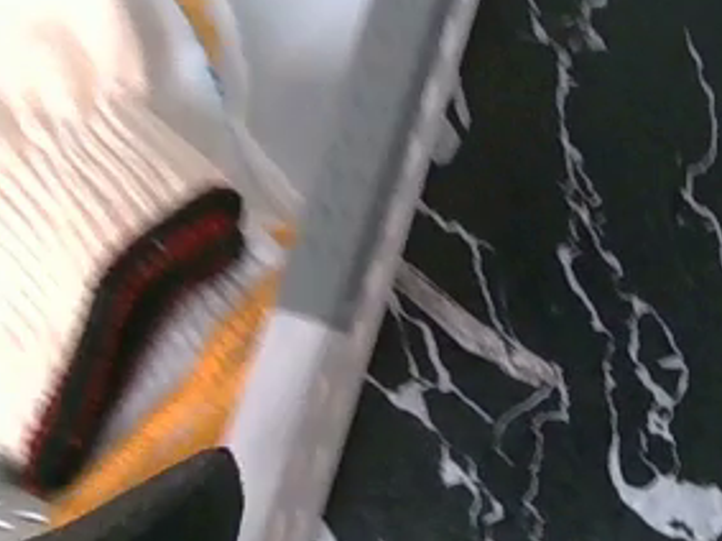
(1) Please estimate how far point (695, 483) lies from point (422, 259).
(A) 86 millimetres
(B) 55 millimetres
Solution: A
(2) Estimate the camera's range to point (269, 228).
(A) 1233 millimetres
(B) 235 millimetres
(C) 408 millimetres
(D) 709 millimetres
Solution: B
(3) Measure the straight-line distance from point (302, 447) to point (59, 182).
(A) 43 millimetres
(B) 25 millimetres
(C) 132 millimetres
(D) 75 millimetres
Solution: D
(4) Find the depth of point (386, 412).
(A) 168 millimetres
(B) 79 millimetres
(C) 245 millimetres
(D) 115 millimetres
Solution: C
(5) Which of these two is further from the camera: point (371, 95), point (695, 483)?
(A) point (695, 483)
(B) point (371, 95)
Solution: A
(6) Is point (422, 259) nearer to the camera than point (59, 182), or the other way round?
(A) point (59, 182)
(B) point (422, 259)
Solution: A
